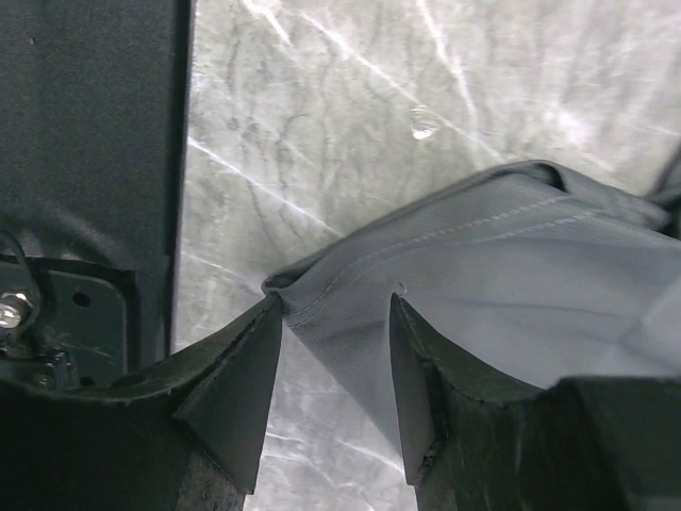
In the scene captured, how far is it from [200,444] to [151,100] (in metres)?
0.101

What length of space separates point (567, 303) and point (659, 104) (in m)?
0.074

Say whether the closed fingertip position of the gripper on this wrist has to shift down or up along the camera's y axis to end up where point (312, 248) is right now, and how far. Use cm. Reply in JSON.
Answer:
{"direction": "up", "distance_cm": 2.0}

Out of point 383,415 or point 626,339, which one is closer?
point 626,339

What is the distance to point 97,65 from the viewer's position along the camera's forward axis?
12.0 centimetres

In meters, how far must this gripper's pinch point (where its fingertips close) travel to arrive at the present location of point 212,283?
0.047

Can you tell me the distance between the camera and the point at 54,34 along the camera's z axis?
116mm

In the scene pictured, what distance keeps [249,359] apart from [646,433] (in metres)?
0.087

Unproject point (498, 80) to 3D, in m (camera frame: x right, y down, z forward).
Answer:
(0.046, -0.053, 0.128)

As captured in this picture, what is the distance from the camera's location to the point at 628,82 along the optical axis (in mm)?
130

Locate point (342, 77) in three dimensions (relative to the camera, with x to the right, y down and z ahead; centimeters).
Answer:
(-0.2, -5.3, 12.6)

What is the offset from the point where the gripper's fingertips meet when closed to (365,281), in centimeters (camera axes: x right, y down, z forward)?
(1.2, -0.8, 0.6)

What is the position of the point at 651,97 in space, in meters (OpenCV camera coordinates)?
(0.097, -0.050, 0.132)

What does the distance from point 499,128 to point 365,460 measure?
0.548ft

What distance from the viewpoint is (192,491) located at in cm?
7.3

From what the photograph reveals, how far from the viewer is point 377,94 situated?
0.128 meters

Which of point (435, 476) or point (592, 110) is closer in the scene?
point (435, 476)

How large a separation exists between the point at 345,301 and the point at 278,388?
0.056 m

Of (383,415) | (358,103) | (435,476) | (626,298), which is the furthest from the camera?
(383,415)

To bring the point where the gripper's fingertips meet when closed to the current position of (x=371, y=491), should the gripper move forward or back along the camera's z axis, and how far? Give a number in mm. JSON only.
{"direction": "forward", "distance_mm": 72}

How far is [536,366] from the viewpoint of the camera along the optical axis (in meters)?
0.177

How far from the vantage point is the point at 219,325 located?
0.546ft

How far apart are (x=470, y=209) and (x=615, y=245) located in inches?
2.07

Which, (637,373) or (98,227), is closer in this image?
(98,227)

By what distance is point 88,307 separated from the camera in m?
0.152

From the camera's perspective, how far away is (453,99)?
0.427ft

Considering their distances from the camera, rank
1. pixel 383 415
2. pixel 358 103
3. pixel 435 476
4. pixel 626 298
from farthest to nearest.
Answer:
pixel 383 415 > pixel 626 298 > pixel 358 103 > pixel 435 476
